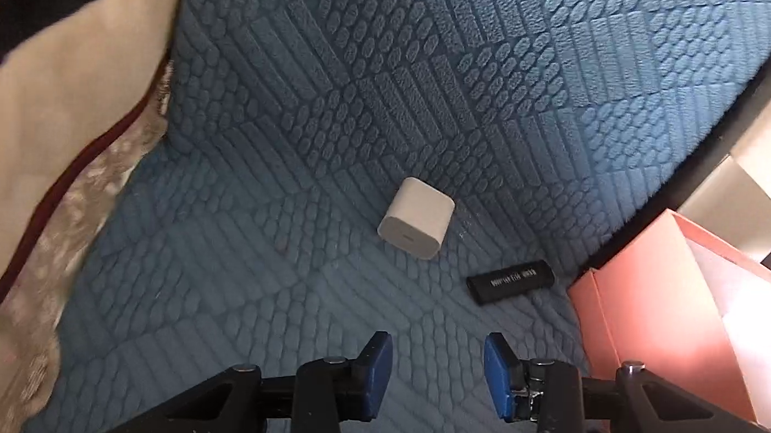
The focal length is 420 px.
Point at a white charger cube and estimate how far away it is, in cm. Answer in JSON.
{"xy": [417, 218], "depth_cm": 27.8}
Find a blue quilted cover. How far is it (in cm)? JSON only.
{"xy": [385, 66], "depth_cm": 23.1}
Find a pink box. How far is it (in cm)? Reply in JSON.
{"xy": [649, 330], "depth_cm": 27.3}
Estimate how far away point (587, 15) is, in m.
0.205
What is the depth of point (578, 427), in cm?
7.1
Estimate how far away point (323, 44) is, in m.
0.213
